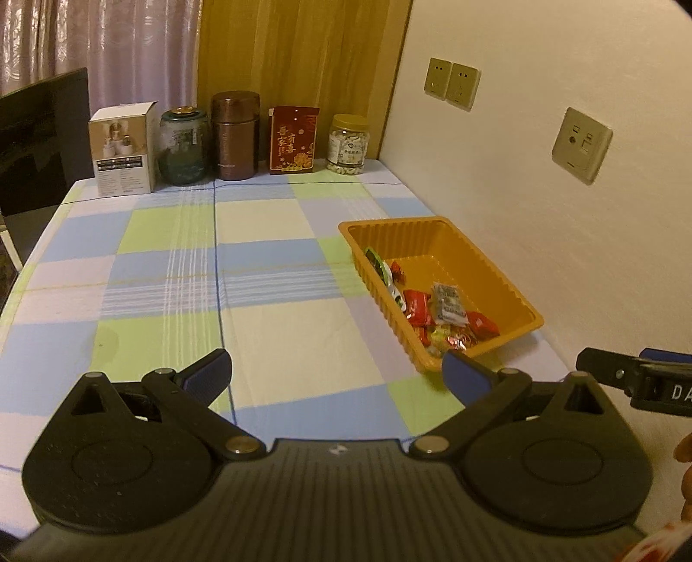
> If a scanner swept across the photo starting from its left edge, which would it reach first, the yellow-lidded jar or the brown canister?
the brown canister
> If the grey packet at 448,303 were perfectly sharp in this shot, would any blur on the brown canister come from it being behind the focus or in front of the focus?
behind the focus
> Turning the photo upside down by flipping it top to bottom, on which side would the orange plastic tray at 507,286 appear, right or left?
right
